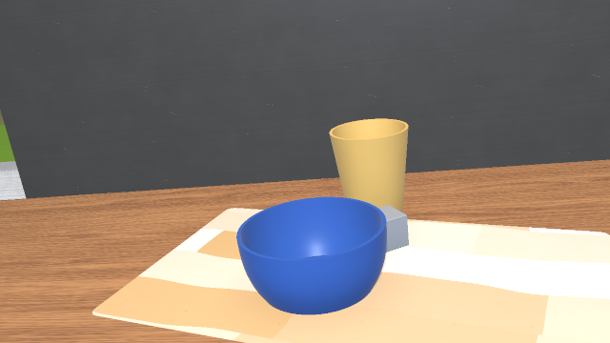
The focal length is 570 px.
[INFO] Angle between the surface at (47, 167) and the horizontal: 90 degrees
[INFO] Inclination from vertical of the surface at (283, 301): 22 degrees
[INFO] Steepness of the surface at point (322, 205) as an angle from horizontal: 89 degrees
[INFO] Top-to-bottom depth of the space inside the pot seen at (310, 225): 56 millimeters
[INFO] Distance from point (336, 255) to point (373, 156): 169 millimeters
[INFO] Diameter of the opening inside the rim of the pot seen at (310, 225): 126 millimeters
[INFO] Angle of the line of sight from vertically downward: 72 degrees
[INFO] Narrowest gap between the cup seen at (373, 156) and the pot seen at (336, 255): 50 millimeters
